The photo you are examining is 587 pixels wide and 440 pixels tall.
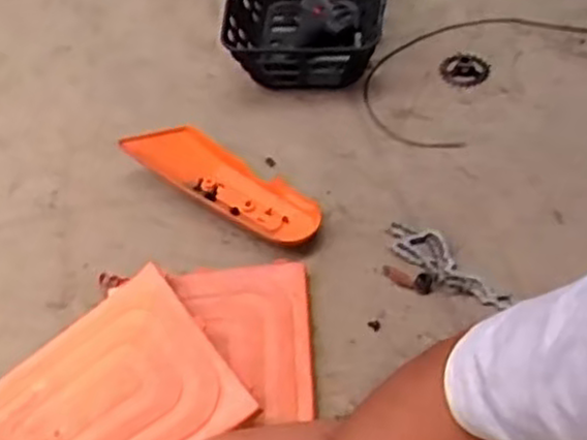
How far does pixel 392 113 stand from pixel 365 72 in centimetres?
11.3

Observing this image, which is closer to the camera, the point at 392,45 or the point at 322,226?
the point at 322,226

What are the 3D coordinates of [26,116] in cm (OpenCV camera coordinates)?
(-46.4, -18.0, 134.3)

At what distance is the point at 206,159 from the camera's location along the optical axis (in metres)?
1.20

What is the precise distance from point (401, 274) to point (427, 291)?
0.154ft

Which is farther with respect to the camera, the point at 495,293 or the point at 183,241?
the point at 183,241

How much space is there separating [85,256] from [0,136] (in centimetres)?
32.1

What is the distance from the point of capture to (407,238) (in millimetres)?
1124

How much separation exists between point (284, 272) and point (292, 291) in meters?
0.04

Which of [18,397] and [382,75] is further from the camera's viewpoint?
[382,75]

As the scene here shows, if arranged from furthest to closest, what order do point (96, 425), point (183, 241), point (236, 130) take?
point (236, 130)
point (183, 241)
point (96, 425)

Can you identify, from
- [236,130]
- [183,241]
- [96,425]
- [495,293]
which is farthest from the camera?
[236,130]

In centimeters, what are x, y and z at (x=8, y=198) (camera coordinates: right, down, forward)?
(-44.8, -3.3, 121.7)

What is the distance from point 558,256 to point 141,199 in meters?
0.62

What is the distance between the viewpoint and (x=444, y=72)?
4.454ft

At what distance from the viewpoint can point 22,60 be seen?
1.42m

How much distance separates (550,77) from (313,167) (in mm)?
455

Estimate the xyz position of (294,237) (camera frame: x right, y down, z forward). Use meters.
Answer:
(0.001, 0.025, 1.126)

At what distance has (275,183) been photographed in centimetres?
118.3

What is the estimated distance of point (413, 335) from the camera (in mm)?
1017

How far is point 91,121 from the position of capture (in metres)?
1.34

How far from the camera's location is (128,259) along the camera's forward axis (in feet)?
3.70

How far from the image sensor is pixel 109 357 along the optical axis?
96.0 cm
